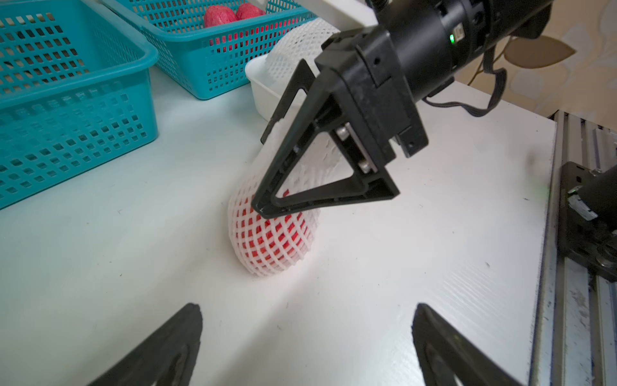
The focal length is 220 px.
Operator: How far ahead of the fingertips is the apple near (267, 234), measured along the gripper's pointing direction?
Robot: 0.079 meters
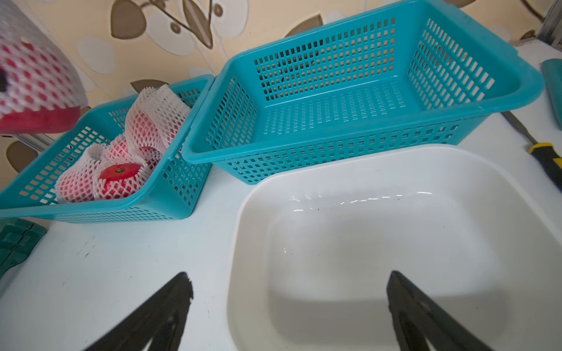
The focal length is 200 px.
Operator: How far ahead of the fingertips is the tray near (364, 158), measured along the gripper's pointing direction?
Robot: 0.128 meters
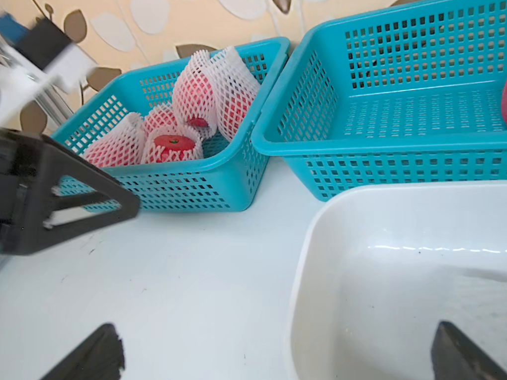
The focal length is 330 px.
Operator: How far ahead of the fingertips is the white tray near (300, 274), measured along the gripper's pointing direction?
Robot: 0.116 meters
